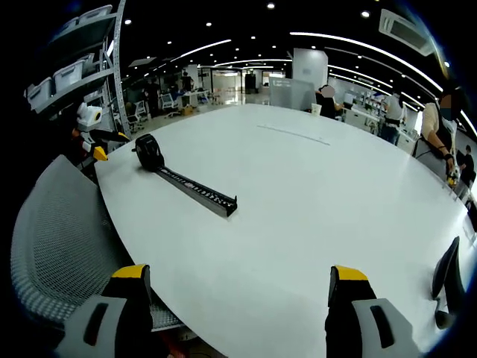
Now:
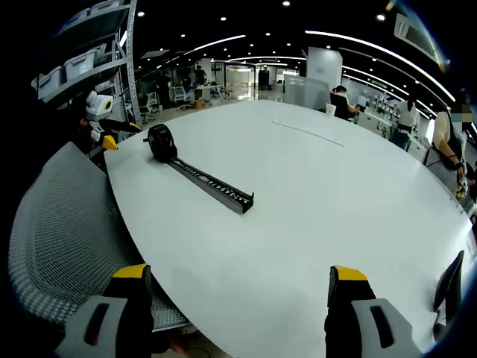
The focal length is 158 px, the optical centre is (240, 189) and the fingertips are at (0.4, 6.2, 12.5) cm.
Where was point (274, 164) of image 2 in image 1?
[259, 167]
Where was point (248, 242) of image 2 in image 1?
[234, 244]
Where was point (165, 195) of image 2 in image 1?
[153, 203]
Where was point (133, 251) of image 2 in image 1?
[126, 259]
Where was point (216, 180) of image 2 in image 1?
[201, 186]
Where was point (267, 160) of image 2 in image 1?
[252, 164]
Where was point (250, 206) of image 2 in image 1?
[234, 210]
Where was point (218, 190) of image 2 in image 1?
[203, 196]
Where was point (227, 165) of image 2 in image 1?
[212, 171]
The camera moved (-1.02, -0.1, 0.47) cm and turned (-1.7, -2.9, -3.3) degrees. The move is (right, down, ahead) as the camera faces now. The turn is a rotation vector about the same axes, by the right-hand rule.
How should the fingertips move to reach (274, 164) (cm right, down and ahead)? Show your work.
In image 1: (259, 167)
Lens distortion: small
Corrected for the turn = (259, 167) rotated by (1.7, 2.9, 3.3) degrees = (269, 163)
Disparity in x = 269 - 274 = -5 px, too small to triangulate
Depth ≈ 31.9 cm
Right of the camera ≈ 7.1 cm
Down from the camera ≈ -5.2 cm
Offset = (right, down, depth) - fingertips = (7.1, -5.2, 31.9) - (0.4, 6.2, 12.5) = (6.7, -11.4, 19.4) cm
Between the fingers? no
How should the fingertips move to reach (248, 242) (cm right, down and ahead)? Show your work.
In image 1: (234, 244)
Lens distortion: small
Corrected for the turn = (234, 244) rotated by (1.7, 2.9, 3.3) degrees = (239, 239)
Disparity in x = 239 - 248 = -9 px, too small to triangulate
Depth ≈ 18.8 cm
Right of the camera ≈ 1.0 cm
Down from the camera ≈ 6.5 cm
Offset = (right, down, depth) - fingertips = (1.0, 6.5, 18.8) - (0.4, 6.2, 12.5) = (0.6, 0.3, 6.3) cm
Between the fingers? no
